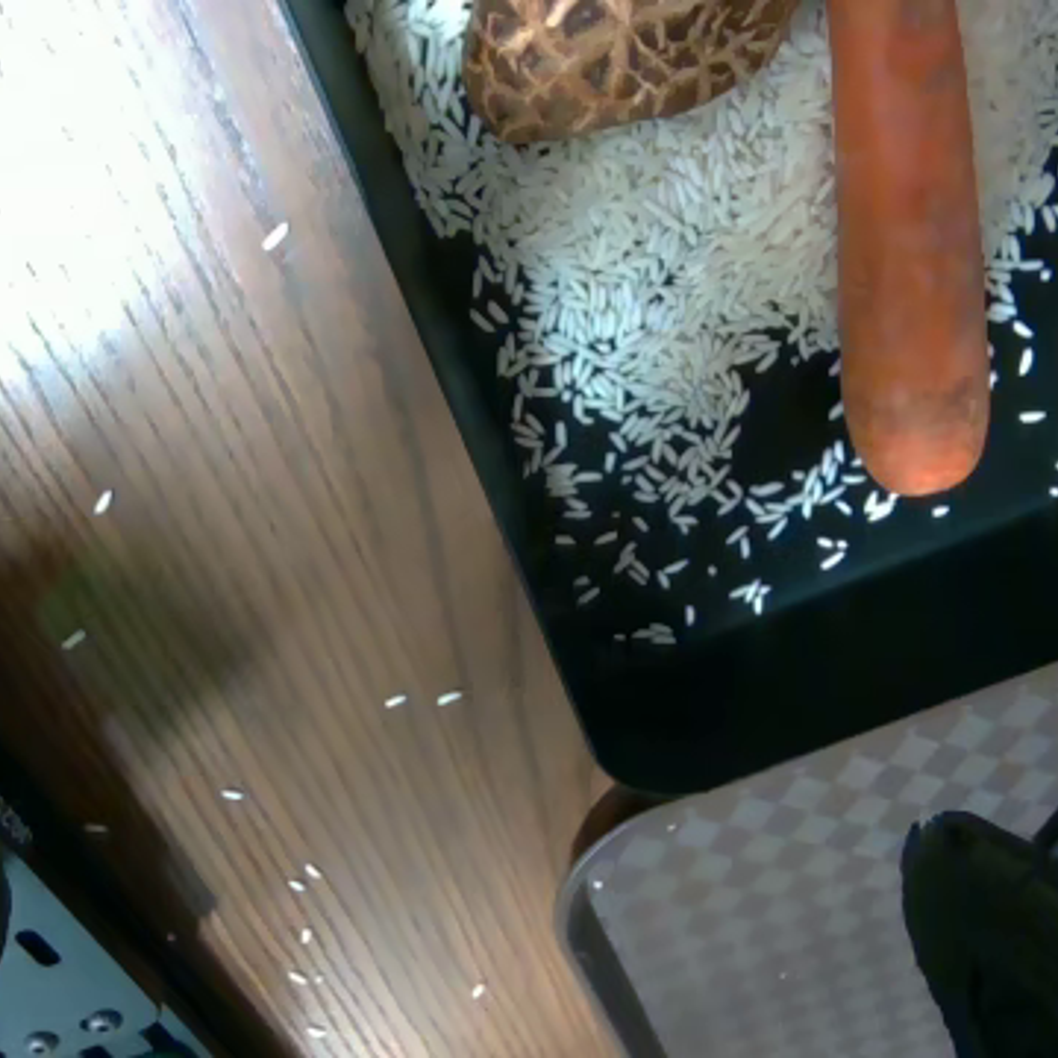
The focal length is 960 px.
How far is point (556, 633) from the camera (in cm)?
24.7
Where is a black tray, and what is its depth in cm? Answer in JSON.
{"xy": [974, 592], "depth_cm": 24.3}
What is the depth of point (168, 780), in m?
0.261
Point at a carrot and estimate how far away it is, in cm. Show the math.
Position in the image: (915, 392)
Edges: (843, 248), (981, 243)
Size in pixels = √((981 - 843)² + (248 - 243)²) = 138 px
Real size ≈ 2.5 cm
Depth = focal length · real size / size in pixels = 960 · 2.5 / 138 = 17.4 cm
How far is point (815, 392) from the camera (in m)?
0.221
